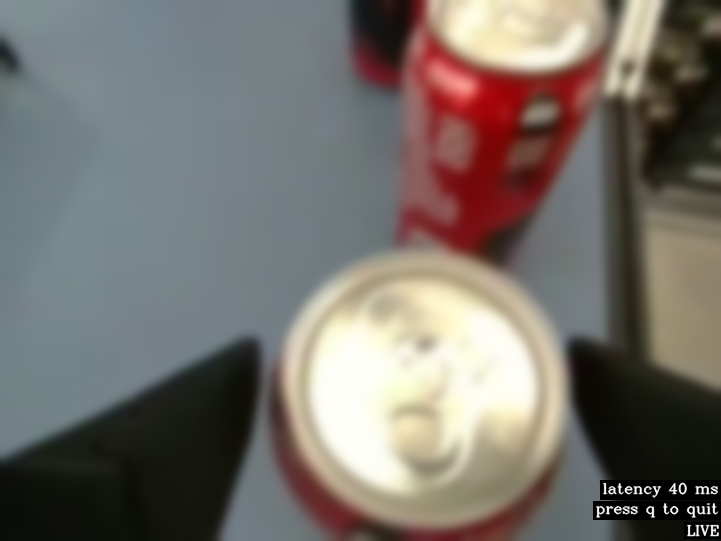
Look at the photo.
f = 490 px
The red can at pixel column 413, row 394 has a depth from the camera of 91 millimetres.
